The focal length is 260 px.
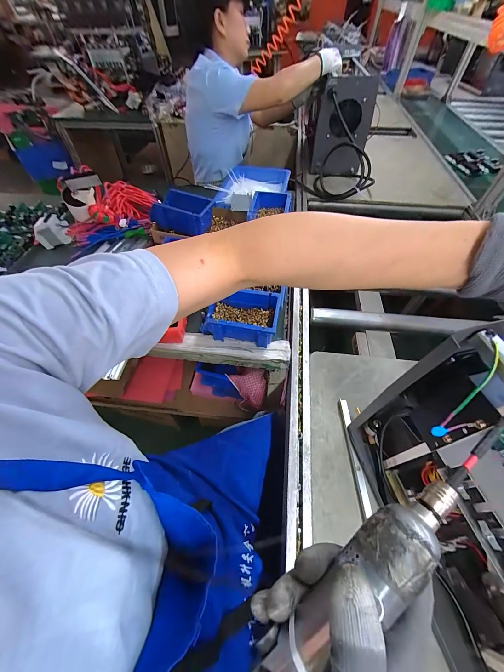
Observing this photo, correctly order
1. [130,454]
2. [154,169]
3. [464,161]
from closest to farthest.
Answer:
[130,454]
[464,161]
[154,169]

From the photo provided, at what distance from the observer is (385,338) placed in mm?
932

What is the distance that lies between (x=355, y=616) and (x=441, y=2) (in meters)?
2.587

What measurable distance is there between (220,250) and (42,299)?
0.141m

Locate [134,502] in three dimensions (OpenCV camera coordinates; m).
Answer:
(-0.108, 0.152, 0.236)

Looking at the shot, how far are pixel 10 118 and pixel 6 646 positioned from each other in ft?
9.042

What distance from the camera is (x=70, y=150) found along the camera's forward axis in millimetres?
1781

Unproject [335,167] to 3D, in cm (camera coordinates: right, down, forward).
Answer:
(34.0, -68.6, 104.7)

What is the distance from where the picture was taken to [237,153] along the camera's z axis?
1100 millimetres

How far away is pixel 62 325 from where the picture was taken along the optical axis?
180 mm

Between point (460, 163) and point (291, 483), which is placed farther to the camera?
point (460, 163)

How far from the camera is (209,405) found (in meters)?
0.863

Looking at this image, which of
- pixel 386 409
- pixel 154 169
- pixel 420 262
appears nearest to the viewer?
pixel 420 262

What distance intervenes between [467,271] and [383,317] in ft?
1.626

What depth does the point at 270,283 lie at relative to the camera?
27.0 cm

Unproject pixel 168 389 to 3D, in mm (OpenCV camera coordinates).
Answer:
(-287, 184, 885)

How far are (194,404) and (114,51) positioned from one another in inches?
90.60

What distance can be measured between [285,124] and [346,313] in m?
1.321

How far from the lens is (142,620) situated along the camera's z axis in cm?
19.7

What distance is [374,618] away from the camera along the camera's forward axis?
0.127 m

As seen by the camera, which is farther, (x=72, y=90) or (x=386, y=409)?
(x=72, y=90)

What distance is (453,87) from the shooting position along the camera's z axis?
170.2cm

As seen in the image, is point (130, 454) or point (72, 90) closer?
point (130, 454)
